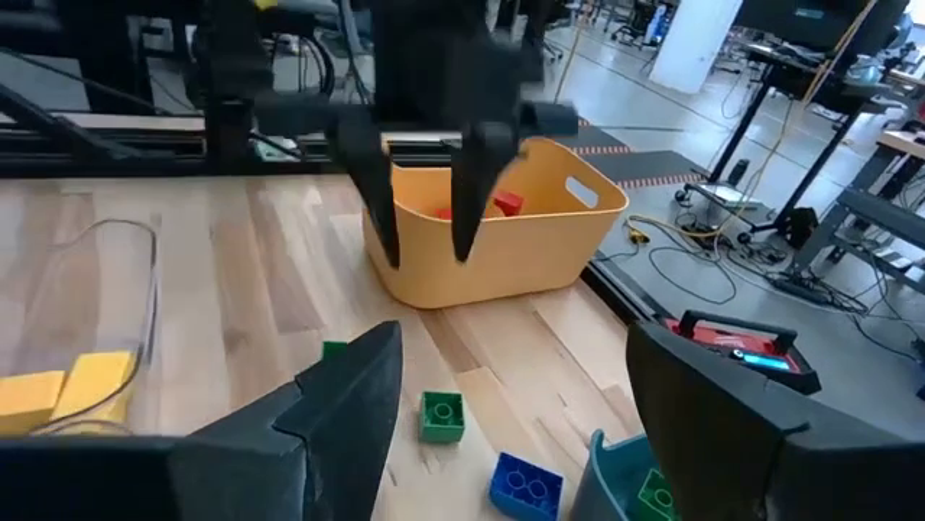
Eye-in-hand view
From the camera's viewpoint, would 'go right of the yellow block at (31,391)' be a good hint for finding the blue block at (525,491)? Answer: yes
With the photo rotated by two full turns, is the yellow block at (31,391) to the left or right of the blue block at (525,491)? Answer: left
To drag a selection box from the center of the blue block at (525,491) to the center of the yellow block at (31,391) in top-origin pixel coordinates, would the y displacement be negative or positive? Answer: negative
